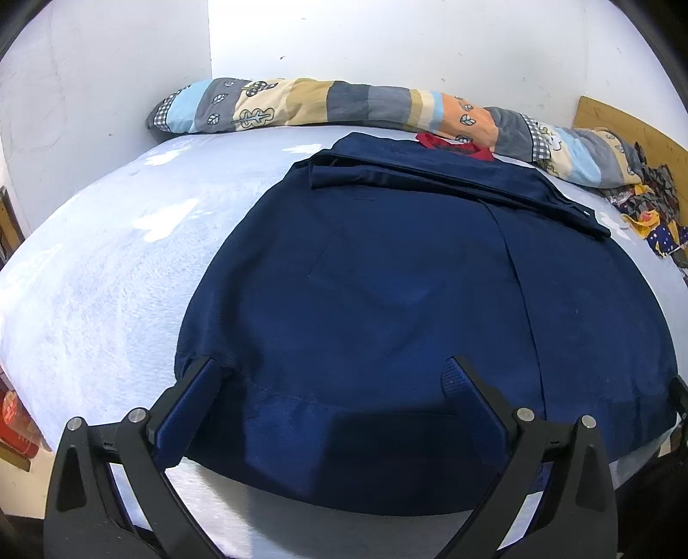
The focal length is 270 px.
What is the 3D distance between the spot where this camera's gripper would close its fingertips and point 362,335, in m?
0.02

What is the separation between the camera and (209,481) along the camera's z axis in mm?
91

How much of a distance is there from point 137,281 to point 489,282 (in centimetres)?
30.2

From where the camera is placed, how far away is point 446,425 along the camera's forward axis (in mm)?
93

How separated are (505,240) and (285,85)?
0.71 metres

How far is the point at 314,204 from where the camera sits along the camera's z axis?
0.23m

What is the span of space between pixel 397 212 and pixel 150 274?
243 mm

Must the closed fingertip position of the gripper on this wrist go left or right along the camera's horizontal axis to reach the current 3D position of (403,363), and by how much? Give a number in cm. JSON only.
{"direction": "right", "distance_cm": 3.5}

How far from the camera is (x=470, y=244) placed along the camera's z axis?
19.6cm

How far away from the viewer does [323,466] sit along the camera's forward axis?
0.09m

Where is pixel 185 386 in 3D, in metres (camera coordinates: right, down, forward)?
(-0.053, 0.038, 0.080)

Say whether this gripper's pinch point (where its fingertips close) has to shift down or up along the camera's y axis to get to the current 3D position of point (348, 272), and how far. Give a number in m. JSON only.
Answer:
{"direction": "up", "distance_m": 0.041}

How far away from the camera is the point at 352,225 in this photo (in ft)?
0.69

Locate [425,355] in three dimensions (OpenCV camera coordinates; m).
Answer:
(0.047, 0.037, 0.124)

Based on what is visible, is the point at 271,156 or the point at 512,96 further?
the point at 512,96

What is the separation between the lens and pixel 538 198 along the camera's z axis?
27.3 centimetres

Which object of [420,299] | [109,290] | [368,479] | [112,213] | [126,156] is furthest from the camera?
[126,156]

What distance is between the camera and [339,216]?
221mm

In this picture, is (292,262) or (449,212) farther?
(449,212)

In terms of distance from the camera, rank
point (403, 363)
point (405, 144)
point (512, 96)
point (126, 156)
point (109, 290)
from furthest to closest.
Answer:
point (512, 96), point (126, 156), point (405, 144), point (109, 290), point (403, 363)

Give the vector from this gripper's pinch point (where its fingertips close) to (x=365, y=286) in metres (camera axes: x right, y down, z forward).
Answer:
(0.020, -0.032, 0.027)

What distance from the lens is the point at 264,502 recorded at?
88 millimetres

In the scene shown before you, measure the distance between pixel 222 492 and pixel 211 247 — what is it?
0.22m

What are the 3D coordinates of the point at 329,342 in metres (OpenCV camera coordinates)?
(-0.001, 0.030, 0.129)

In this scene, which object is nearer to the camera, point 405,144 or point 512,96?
point 405,144

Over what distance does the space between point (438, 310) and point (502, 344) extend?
1.76 inches

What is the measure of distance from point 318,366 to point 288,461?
47 mm
